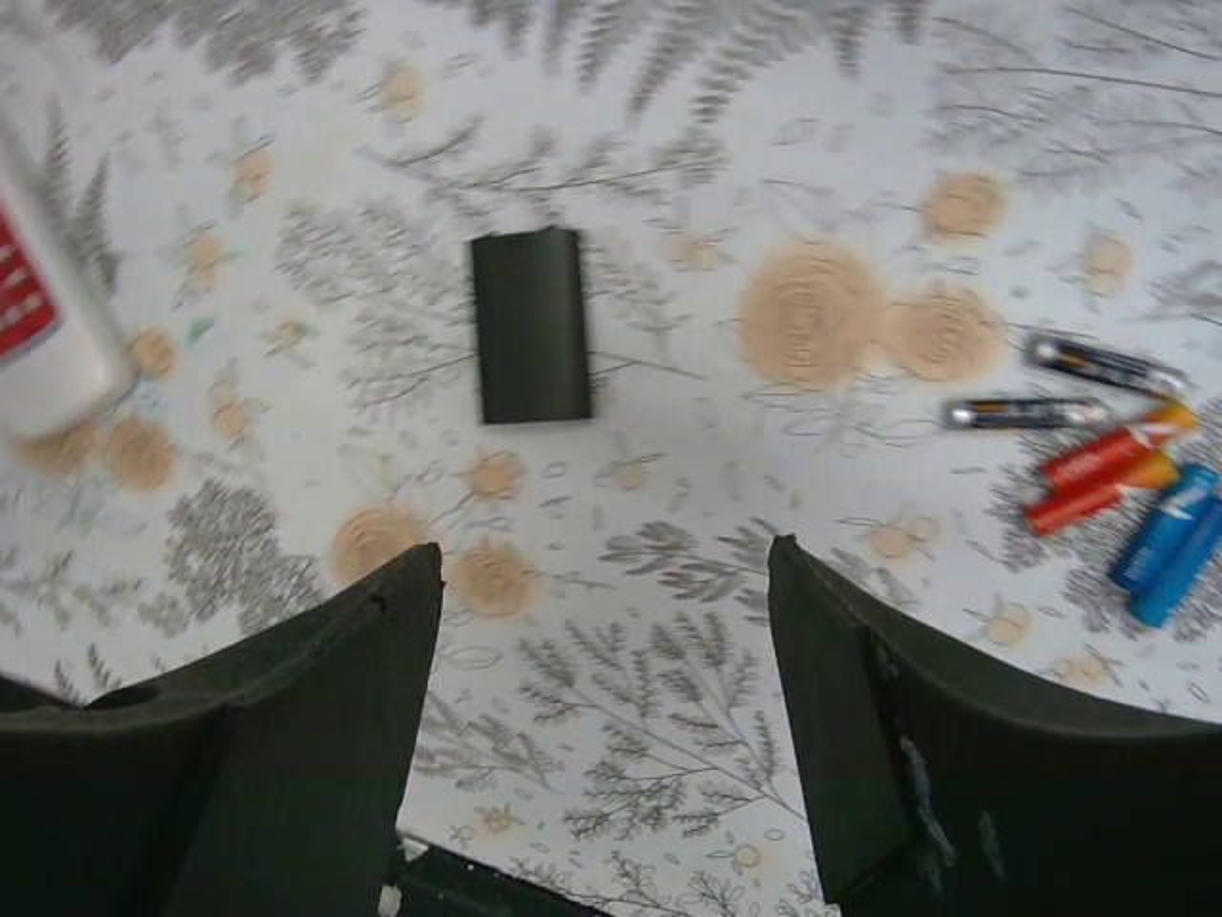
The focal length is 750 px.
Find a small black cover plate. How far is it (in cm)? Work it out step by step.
Pixel: (529, 321)
Edge pixels: (524, 232), (538, 420)
Apparent size = √((538 - 524)² + (420 - 232)²) = 189 px
Real size ≈ 6.1 cm
Depth = focal length × real size / apparent size = 750 × 6.1 / 189 = 24.2 cm
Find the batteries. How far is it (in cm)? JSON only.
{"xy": [1098, 469], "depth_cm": 22.5}
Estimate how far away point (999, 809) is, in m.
0.061
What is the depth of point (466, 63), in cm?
24.0
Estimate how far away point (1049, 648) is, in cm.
24.4
